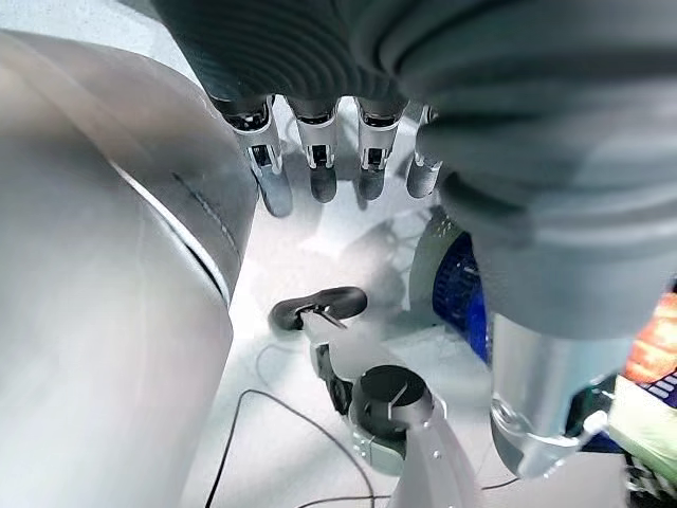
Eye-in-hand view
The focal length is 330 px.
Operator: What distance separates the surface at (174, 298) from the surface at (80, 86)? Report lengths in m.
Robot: around 0.082 metres
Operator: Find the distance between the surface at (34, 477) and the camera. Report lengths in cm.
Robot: around 6.5 centimetres
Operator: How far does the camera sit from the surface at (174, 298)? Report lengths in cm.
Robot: around 10.5 centimetres
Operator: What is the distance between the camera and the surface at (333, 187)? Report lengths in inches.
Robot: around 7.0 inches
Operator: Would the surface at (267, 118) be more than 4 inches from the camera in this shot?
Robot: yep
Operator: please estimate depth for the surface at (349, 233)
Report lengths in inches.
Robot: around 26.9 inches
